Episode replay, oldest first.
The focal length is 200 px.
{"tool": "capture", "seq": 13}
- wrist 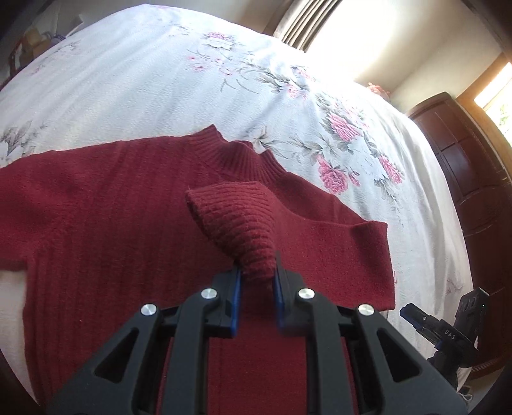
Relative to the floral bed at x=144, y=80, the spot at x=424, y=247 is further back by 124 mm.
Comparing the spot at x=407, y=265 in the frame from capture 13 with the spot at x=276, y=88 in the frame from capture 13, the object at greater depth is the spot at x=276, y=88 in the frame from capture 13.
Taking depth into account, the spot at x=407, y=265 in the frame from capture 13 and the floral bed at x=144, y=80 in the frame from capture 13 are 701 mm apart.
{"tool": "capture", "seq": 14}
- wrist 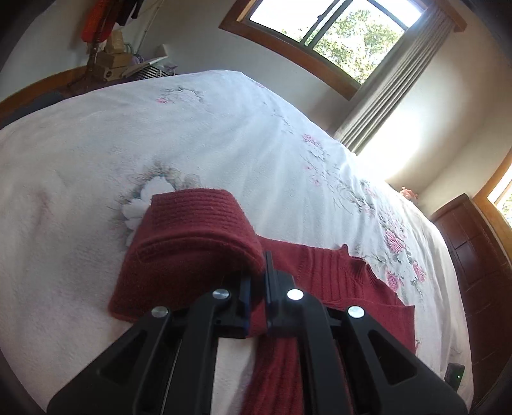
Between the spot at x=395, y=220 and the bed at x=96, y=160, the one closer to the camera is the bed at x=96, y=160.
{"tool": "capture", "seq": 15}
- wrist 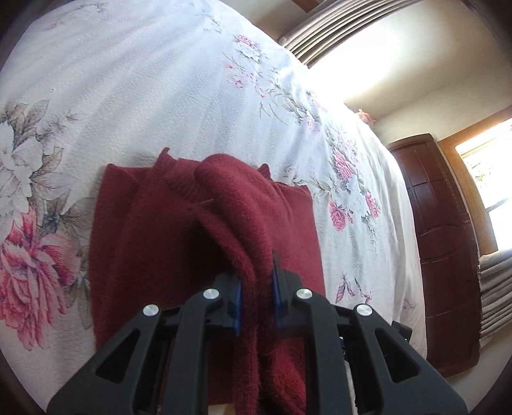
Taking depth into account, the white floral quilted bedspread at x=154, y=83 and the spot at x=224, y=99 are 151 mm apart.
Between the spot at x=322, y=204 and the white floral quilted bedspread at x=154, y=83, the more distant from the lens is the spot at x=322, y=204.
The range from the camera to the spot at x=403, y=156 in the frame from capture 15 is 1202 mm.
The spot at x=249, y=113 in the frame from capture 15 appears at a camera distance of 392 mm.
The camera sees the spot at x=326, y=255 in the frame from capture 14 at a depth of 387 mm.
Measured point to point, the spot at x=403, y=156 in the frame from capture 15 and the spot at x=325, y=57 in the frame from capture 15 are 984 mm apart.
